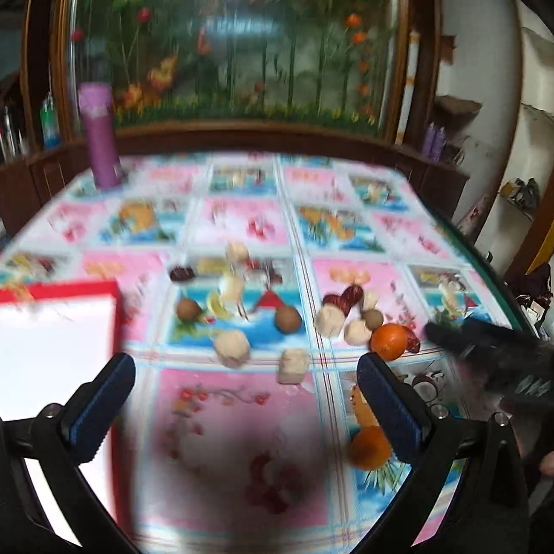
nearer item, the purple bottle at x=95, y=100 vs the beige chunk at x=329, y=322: The beige chunk
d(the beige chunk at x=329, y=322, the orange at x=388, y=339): 0.056 m
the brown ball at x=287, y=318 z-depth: 0.221 m
